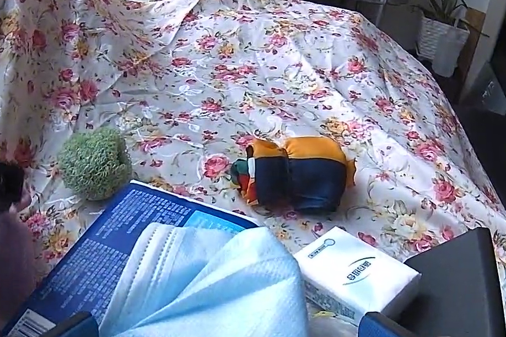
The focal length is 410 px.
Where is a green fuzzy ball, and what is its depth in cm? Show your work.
Position in the image: (95, 164)
Endpoints: (61, 175), (128, 154)
Apparent size = √((128 − 61)² + (175 − 154)²) = 70 px
Physical size ≈ 5.3 cm
Distance = focal length × physical size ÷ apparent size = 410 × 5.3 ÷ 70 = 31.0 cm
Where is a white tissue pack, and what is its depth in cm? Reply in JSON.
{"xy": [360, 277], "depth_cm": 22.9}
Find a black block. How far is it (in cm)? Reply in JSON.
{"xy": [464, 288], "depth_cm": 21.1}
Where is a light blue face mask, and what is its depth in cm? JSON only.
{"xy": [222, 310], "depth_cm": 14.6}
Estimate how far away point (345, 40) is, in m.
0.49
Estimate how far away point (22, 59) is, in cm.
32.1
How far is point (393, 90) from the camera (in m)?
0.46
